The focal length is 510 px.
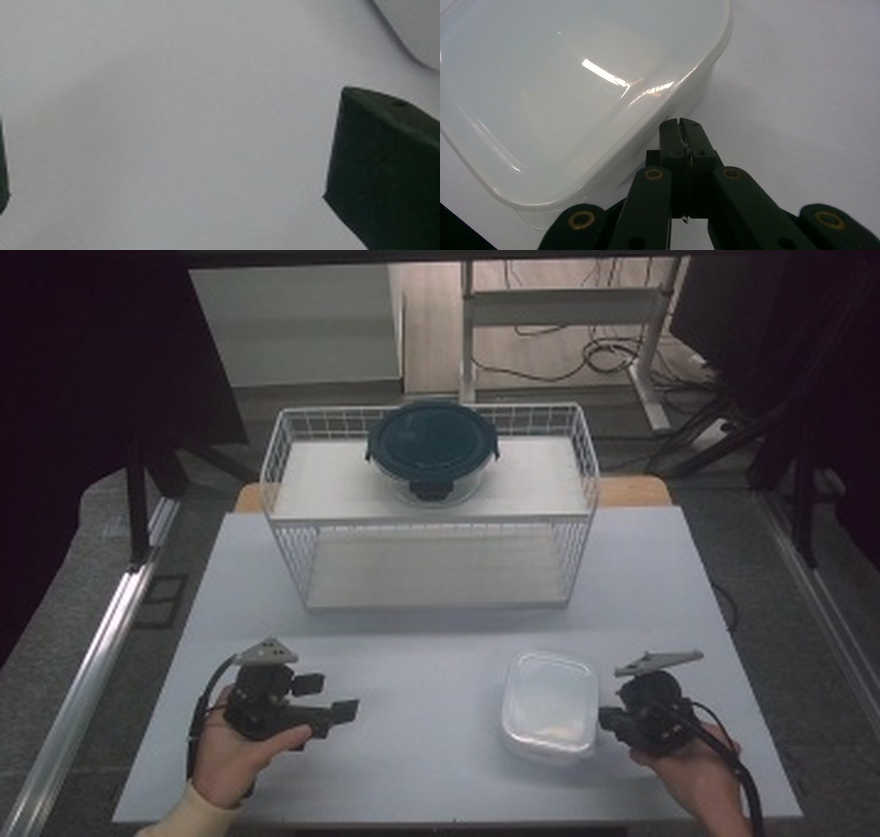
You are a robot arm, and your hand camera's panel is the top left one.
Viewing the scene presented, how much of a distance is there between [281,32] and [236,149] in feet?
0.233

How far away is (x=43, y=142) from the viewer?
0.555 ft

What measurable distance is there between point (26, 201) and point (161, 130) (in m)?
0.059

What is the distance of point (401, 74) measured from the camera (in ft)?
0.899

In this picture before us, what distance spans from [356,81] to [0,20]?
0.165 m

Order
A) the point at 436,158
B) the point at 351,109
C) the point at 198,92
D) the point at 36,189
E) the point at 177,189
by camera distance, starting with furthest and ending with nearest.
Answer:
1. the point at 198,92
2. the point at 177,189
3. the point at 36,189
4. the point at 351,109
5. the point at 436,158

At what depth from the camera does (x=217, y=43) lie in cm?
22.7

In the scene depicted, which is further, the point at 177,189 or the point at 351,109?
the point at 177,189

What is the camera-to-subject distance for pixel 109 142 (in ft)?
0.595

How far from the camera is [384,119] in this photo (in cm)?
10.1

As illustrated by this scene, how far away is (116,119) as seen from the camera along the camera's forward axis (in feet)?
0.614

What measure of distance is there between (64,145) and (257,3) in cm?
12.3

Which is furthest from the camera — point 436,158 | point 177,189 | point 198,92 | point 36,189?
point 198,92

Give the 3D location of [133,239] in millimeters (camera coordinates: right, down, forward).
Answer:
(-30, 39, 170)

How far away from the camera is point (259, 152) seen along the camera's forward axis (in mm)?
212

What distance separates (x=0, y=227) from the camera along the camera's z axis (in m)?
0.150

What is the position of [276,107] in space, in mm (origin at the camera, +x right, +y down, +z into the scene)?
(23, -8, 227)

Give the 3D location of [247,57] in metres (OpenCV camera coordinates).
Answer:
(0.011, -0.030, 0.232)

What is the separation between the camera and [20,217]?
154 mm

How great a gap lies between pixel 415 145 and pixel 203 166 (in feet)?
0.364

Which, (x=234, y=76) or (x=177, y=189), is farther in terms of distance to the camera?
(x=234, y=76)

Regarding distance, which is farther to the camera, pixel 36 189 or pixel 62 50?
pixel 62 50

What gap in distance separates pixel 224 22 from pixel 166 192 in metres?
0.089
